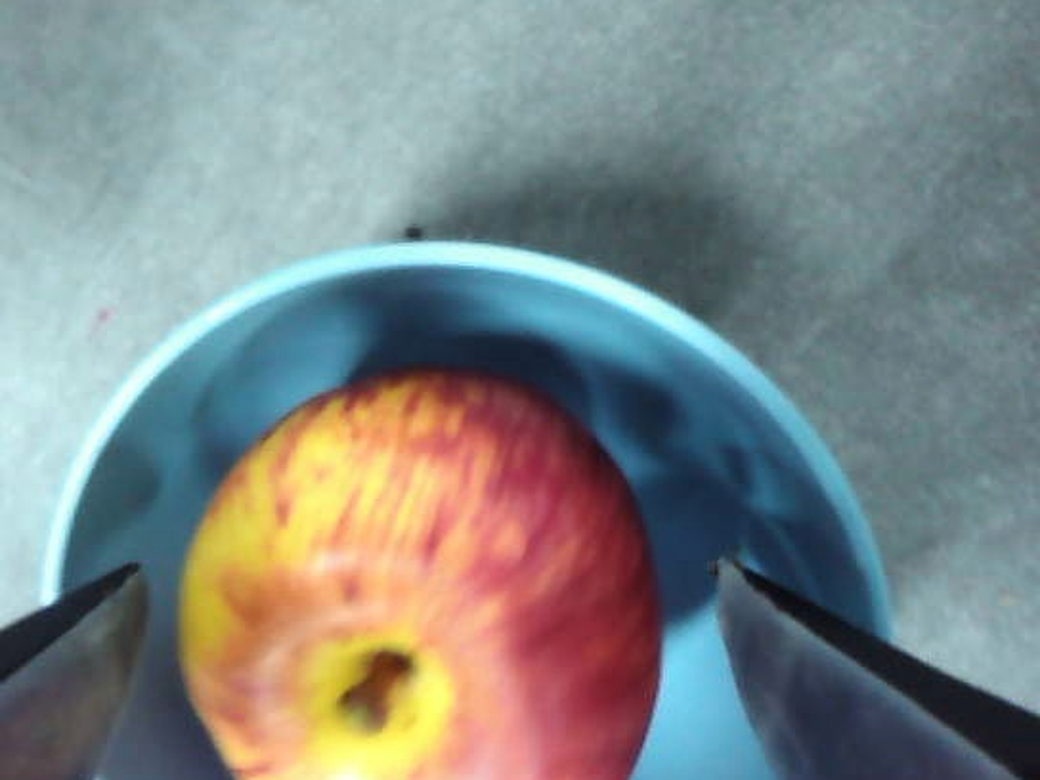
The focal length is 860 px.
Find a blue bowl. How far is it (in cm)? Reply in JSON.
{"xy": [723, 461], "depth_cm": 13.7}
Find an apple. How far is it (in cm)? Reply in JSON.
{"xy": [421, 624], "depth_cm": 10.9}
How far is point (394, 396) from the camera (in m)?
0.117
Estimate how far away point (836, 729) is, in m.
0.104
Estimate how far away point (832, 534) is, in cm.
11.3
